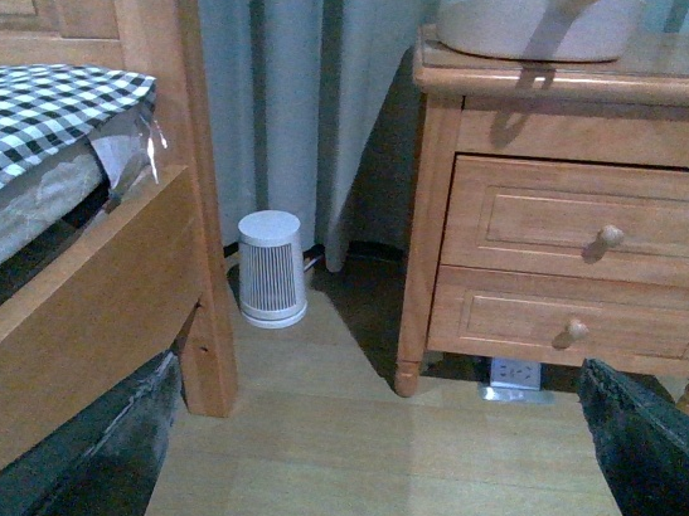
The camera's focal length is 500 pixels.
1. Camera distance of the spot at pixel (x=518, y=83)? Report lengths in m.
0.499
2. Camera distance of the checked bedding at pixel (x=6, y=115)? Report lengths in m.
0.327
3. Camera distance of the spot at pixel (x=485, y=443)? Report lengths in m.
0.714
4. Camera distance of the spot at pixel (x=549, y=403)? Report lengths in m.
0.770
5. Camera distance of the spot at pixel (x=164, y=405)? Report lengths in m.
0.086
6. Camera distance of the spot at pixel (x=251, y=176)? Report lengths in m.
0.899
